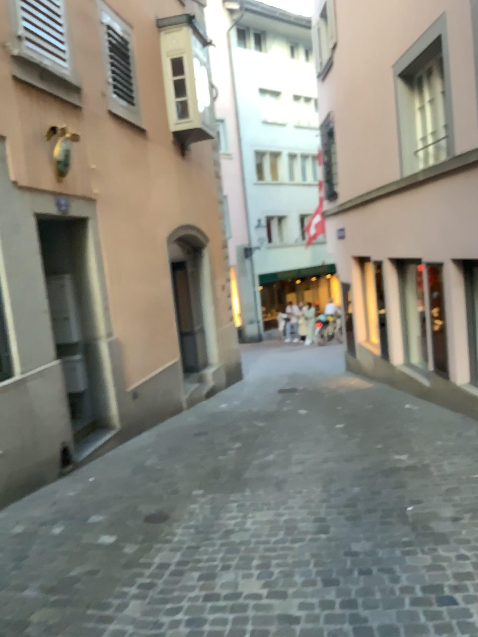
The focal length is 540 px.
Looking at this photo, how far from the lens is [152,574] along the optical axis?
9.51ft

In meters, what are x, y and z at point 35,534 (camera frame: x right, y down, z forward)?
(-1.34, 1.48, 3.55)

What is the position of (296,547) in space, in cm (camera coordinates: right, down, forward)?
(33, 134, 304)

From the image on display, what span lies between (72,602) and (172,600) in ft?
1.68

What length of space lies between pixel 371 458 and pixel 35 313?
10.5ft

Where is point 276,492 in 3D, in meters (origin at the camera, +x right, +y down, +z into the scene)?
(0.29, 1.35, 4.00)

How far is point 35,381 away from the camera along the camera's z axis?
15.2 ft

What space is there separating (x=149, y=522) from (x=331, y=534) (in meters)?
1.25

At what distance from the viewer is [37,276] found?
482 centimetres

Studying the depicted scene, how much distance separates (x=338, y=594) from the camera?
98.6 inches

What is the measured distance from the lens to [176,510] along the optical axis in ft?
12.6

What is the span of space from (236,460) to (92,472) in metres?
1.32

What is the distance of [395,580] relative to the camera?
2.58m

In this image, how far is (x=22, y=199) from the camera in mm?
4660

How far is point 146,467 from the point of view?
493cm

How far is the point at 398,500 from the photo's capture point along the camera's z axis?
3.62 m
